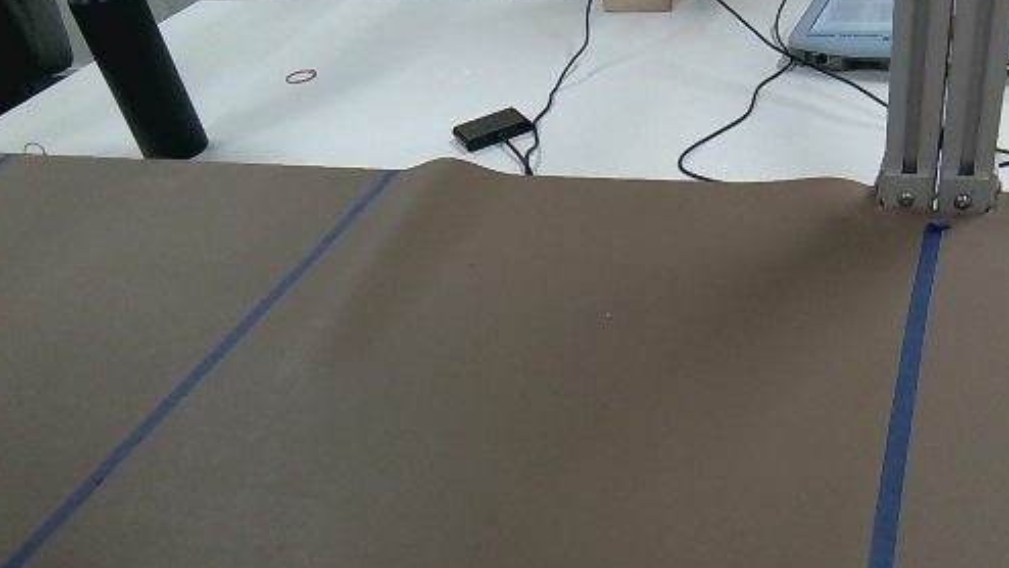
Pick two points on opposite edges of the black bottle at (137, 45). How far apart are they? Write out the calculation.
Actual span ≈ 6.9 cm
Edges: (98, 65), (160, 34)
Span in the image = √((160 − 98)² + (65 − 34)²) = 69 px
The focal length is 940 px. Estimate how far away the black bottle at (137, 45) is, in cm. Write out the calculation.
Depth = focal length × actual span / span in the image = 940 × 6.9 / 69 = 94.0 cm
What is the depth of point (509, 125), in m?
0.982
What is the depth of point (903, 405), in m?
0.458
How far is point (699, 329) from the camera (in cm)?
52.5
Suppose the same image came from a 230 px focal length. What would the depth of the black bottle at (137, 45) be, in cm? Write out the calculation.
Depth = focal length × actual span / span in the image = 230 × 6.9 / 69 = 23.0 cm
